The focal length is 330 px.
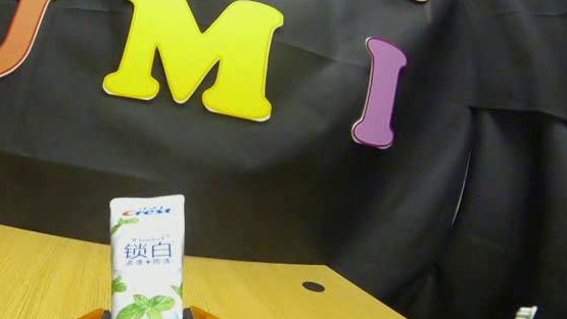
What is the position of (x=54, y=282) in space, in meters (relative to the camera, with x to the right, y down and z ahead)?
(-0.300, 0.197, 0.336)

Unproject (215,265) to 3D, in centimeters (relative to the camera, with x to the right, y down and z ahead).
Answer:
(-12.7, 24.1, 61.7)

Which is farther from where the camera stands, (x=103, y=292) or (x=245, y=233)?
(x=245, y=233)

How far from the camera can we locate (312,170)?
2.419 ft

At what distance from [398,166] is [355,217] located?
19.3 cm

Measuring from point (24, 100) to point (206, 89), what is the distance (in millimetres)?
358

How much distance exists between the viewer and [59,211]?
0.501 metres

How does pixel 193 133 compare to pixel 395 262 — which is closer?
pixel 193 133

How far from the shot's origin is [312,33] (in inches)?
28.57

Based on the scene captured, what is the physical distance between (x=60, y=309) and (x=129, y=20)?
592 mm

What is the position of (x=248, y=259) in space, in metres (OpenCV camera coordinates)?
(-0.067, 0.249, 0.698)

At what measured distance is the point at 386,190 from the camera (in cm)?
83.6

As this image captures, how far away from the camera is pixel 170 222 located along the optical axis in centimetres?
12.9

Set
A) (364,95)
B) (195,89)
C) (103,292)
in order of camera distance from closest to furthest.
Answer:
(103,292), (195,89), (364,95)

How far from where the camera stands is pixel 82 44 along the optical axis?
506 mm

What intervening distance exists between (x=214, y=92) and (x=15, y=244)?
19.31 inches

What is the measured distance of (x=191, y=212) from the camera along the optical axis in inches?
24.51

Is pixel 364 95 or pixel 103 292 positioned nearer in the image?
pixel 103 292

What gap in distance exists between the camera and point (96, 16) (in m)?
0.516

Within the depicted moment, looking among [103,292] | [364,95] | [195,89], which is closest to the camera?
[103,292]

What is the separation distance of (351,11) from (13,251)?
97.5 centimetres

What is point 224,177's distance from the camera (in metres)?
0.643

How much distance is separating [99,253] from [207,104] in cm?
38.0
